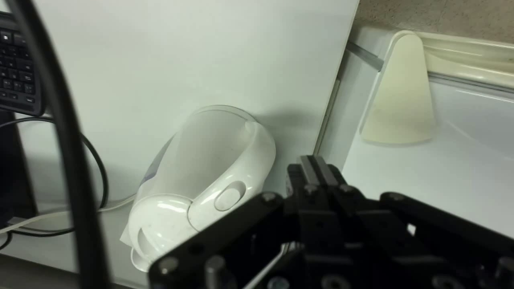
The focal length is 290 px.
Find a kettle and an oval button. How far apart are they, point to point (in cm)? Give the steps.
Kettle: at (209, 148), depth ≈ 33.4 cm
Oval button: at (229, 198), depth ≈ 26.1 cm
Difference across the image ≈ 5.3 cm
Depth difference = 33.4 - 26.1 = 7.3 cm
Distance = √(difference across the image² + depth difference²) = √(5.3² + 7.3²) = 9.0 cm
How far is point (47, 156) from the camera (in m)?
0.56
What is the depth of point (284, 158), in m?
0.48
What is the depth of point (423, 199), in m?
0.34
